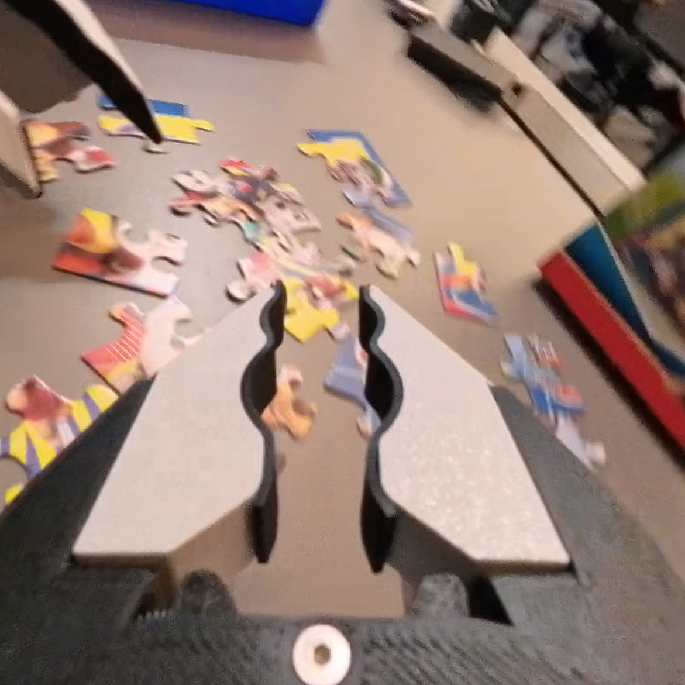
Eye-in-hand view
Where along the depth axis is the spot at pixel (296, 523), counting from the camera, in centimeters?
I'd estimate 21.0 cm.
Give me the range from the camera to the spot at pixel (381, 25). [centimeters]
About 57.9 cm.
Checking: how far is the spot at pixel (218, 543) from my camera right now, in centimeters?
Roughly 6.7 cm.
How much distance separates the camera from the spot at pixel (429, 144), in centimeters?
The spot at pixel (429, 144) sits about 45.4 cm away.
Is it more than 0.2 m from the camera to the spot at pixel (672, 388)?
yes
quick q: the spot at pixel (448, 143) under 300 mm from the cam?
no
